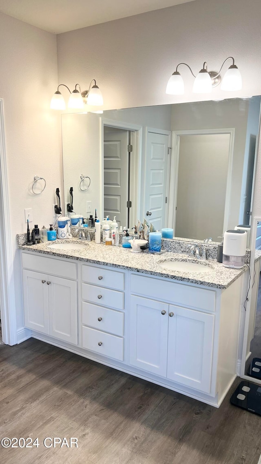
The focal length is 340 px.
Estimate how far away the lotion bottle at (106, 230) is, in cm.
289.3
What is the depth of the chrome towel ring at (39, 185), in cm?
294.9
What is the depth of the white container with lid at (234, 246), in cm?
225.8
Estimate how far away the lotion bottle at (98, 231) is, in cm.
293.6
